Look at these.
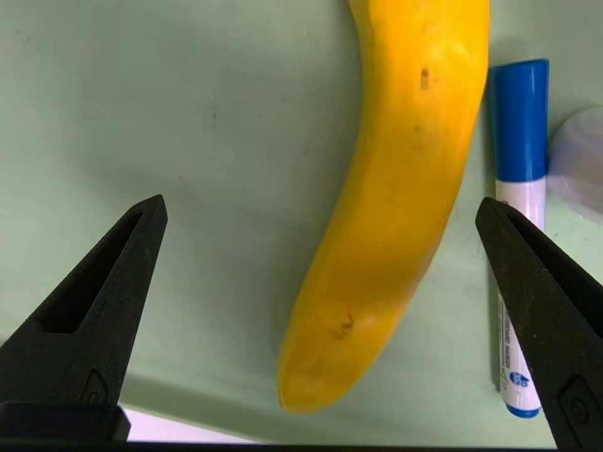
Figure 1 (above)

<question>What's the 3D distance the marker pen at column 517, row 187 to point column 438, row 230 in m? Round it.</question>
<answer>0.04 m</answer>
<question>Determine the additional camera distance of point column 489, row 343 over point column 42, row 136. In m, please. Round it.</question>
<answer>0.04 m</answer>
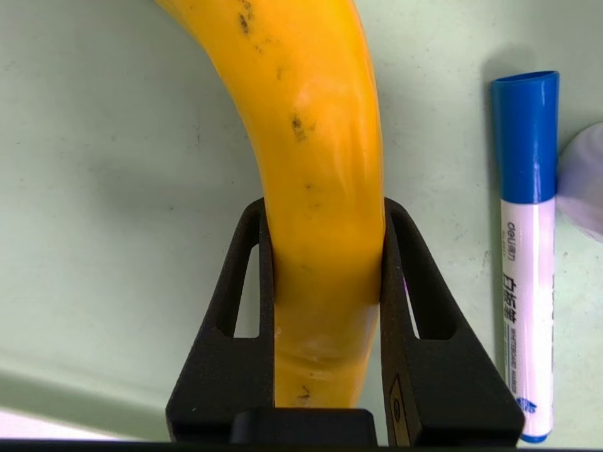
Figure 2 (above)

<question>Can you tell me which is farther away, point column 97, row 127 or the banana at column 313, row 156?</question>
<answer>point column 97, row 127</answer>
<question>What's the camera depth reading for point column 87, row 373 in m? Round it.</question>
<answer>0.16 m</answer>
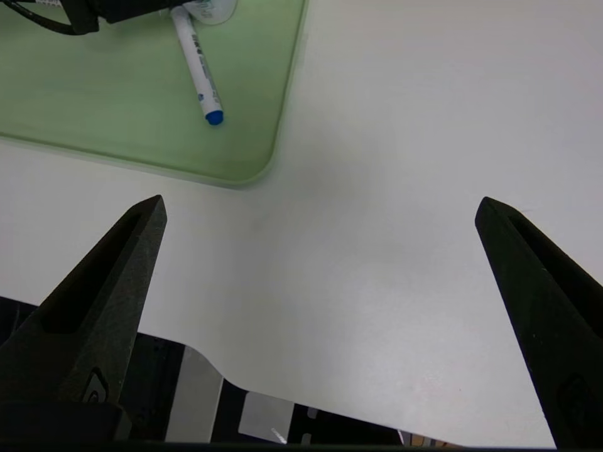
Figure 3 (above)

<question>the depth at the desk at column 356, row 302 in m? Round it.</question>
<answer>0.33 m</answer>
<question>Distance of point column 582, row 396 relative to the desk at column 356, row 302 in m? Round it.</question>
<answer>0.27 m</answer>
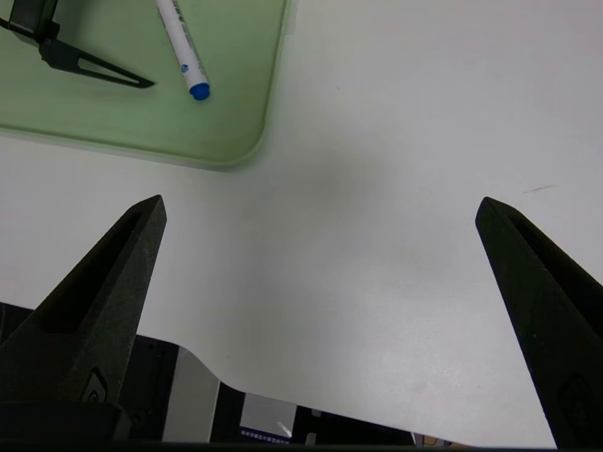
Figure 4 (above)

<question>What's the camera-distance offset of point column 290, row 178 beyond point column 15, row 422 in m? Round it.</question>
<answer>0.26 m</answer>
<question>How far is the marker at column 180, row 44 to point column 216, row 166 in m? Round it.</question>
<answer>0.10 m</answer>
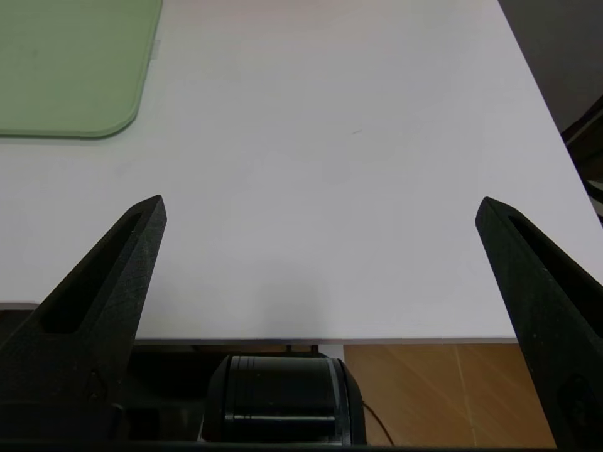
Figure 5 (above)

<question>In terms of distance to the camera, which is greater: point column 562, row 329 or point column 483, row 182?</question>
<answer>point column 483, row 182</answer>
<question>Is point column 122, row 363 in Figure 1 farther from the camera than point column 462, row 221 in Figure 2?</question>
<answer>no</answer>
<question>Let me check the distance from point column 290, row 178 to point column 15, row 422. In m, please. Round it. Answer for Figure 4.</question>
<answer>0.27 m</answer>
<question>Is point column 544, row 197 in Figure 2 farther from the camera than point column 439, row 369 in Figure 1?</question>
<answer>no</answer>
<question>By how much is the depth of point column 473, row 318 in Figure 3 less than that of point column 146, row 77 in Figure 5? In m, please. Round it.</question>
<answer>0.06 m</answer>
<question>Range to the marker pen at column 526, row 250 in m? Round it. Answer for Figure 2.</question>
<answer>0.14 m</answer>
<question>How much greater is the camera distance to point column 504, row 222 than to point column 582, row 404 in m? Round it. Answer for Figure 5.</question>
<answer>0.03 m</answer>
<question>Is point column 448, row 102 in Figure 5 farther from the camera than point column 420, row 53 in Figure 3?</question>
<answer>yes</answer>
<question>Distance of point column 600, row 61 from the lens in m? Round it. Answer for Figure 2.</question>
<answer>0.13 m</answer>
